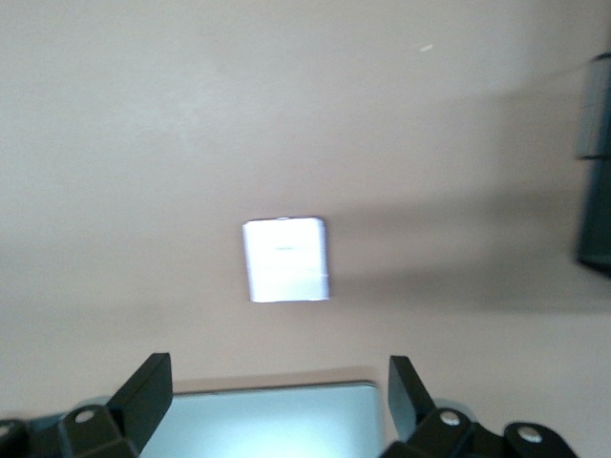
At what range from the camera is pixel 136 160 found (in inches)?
14.23

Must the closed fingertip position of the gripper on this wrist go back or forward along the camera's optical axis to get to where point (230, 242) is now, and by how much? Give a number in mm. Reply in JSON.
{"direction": "forward", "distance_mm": 212}

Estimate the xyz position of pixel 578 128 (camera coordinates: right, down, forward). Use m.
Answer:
(0.252, -0.095, 0.342)

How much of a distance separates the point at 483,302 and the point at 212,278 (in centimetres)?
28.3

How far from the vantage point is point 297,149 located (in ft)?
1.163

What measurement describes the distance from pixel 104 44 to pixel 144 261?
0.693 ft

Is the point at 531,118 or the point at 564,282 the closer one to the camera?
the point at 531,118

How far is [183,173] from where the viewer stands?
0.363m

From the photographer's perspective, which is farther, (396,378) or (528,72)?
(528,72)

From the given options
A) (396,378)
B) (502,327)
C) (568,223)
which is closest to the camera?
(396,378)

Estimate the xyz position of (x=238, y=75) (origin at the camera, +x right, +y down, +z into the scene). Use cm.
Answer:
(-6.5, -14.4, 34.2)

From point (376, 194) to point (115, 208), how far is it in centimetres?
26.2

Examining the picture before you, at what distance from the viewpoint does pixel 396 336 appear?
393 mm

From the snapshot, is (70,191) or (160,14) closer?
(160,14)

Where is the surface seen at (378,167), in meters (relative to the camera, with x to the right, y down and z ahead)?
(0.068, -0.061, 0.356)

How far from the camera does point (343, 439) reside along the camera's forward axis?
0.415 metres

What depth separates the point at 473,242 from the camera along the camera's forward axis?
368 millimetres

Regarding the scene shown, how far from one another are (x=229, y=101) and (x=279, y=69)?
0.181ft

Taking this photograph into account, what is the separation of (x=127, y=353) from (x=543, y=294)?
1.474ft

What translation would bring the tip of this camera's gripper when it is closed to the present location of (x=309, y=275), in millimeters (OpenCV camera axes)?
(13, -14, 216)

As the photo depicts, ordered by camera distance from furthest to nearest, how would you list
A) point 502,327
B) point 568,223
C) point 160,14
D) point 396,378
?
point 502,327 > point 568,223 > point 160,14 > point 396,378

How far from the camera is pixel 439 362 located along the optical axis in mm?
397

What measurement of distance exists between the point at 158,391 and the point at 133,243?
27.7 cm

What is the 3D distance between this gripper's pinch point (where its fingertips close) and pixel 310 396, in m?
0.272

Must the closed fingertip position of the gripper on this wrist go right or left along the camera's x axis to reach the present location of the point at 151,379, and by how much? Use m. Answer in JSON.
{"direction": "left", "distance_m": 0.045}

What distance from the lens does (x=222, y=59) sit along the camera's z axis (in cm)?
33.9

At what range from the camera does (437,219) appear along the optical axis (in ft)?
1.196
